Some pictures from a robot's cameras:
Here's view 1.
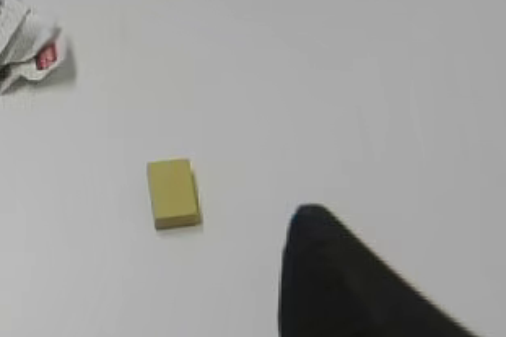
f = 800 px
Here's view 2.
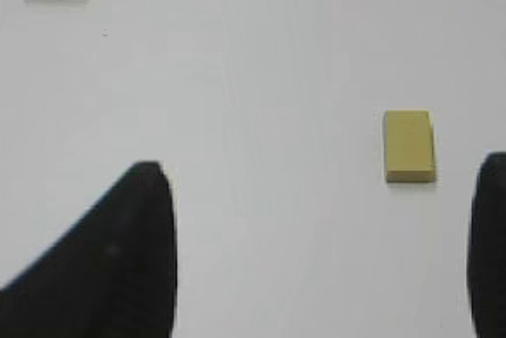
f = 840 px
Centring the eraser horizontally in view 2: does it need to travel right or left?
left
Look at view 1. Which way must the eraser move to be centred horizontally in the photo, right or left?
right
